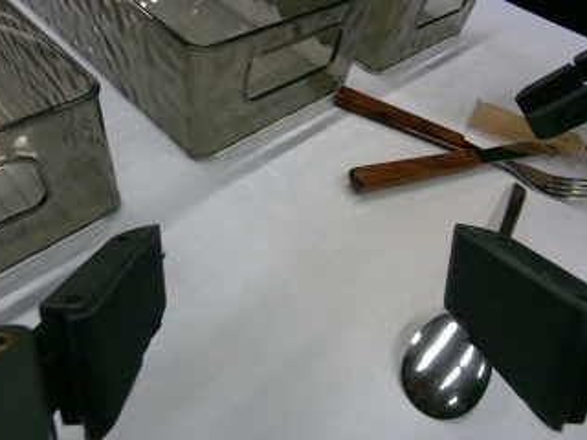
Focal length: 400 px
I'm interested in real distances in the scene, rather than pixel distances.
What's the spatial distance between the point at x=24, y=217 and the point at x=288, y=277? Round it.
0.13 metres
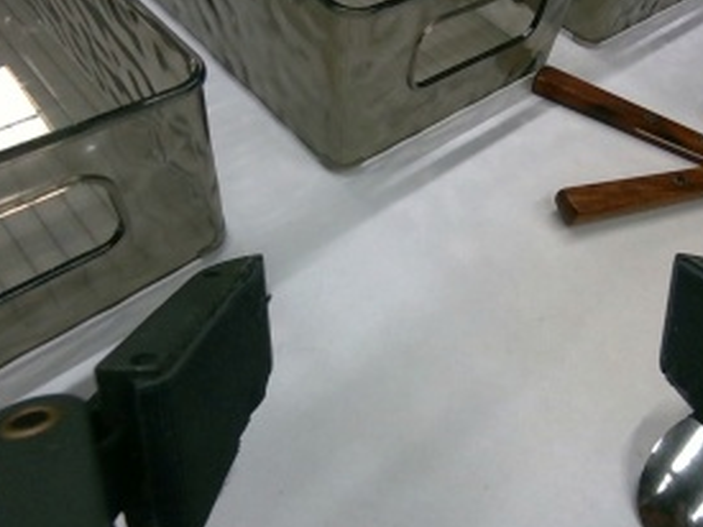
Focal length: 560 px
What's the spatial distance between the point at x=602, y=461 and the point at x=617, y=39? Round it.
0.26 metres
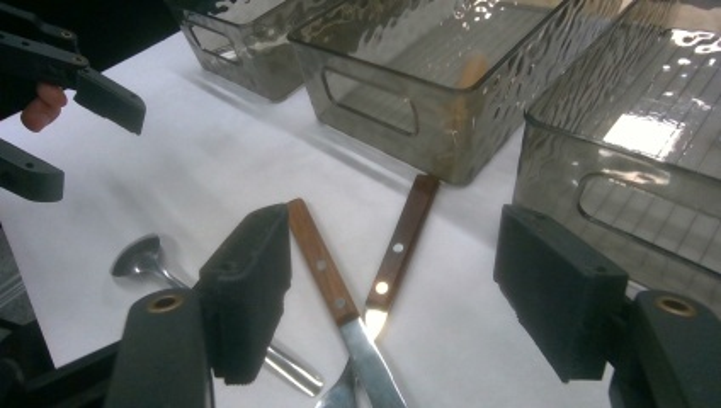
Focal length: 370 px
What's the spatial distance between the point at x=488, y=320 and the point at x=556, y=135? Round it.
0.10 metres
